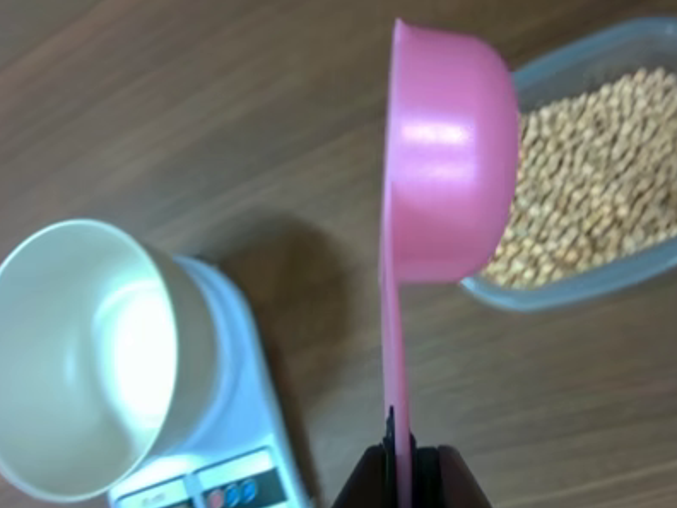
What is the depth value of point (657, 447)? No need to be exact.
about 29 cm
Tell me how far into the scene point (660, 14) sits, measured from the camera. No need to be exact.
about 32 cm
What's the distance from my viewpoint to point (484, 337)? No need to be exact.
about 34 cm
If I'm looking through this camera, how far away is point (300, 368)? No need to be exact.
about 40 cm
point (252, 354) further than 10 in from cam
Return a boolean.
true
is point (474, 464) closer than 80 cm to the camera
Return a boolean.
true
